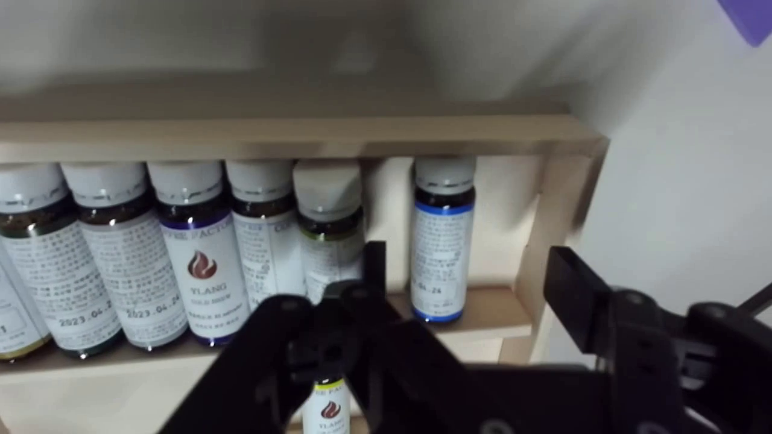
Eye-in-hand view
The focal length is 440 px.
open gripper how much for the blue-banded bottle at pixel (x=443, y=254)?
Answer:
2.3 centimetres.
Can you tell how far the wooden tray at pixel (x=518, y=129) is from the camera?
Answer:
15.1 centimetres.
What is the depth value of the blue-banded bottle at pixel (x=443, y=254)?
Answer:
16.6 centimetres.
